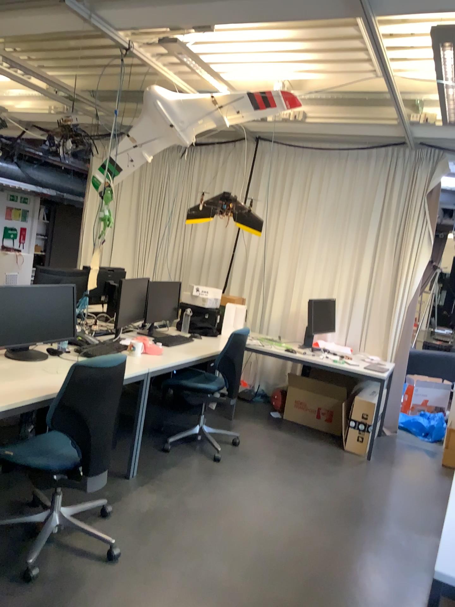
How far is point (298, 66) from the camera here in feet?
14.0

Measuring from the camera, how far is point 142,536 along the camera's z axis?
2639mm

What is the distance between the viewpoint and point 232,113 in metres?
3.99

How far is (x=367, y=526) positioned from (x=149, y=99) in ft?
10.7

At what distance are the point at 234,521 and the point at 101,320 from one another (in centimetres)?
207

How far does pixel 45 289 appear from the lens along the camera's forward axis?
3104 millimetres

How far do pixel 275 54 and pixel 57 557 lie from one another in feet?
13.1

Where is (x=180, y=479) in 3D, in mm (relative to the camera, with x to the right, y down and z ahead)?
(-323, 1183, 3373)

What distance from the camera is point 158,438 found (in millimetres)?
3941

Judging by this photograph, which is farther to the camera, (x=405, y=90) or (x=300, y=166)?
(x=300, y=166)

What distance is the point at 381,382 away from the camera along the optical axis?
175 inches

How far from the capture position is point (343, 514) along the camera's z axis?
323 centimetres

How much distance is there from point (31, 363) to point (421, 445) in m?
3.75

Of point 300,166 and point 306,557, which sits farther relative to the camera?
point 300,166

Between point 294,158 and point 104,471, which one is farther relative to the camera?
point 294,158

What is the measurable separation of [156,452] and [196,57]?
2876 millimetres

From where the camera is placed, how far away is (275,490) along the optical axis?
3.42 m

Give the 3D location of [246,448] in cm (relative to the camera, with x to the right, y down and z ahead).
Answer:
(15, 119, 411)

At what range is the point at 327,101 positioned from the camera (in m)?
4.52

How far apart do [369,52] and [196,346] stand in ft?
8.24

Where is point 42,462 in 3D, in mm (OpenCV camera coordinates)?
(-868, 750, 2359)

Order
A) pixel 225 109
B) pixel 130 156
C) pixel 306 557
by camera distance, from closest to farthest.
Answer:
pixel 306 557 → pixel 225 109 → pixel 130 156

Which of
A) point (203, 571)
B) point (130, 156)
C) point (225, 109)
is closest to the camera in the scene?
point (203, 571)
